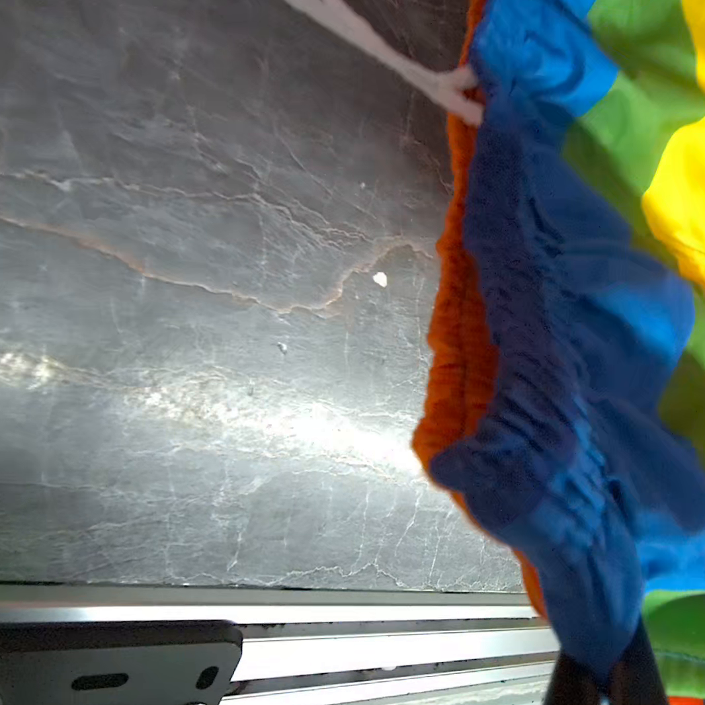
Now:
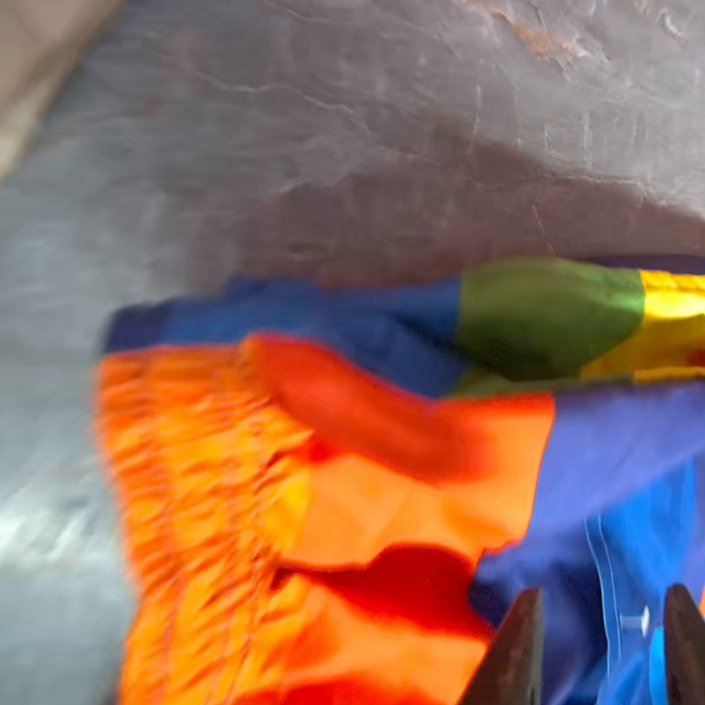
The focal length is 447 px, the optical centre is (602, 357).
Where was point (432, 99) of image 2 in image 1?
out of view
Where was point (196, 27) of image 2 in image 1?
out of view
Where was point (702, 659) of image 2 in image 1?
on the gripper
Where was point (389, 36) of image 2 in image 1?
out of view
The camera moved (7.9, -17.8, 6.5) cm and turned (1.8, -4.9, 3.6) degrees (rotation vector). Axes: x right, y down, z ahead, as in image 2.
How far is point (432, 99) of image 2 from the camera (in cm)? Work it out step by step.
In image 1: out of view, so can't triangulate
Depth: about 15.3 cm
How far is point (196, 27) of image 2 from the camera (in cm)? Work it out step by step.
In image 1: out of view, so can't triangulate
Depth: about 11.9 cm
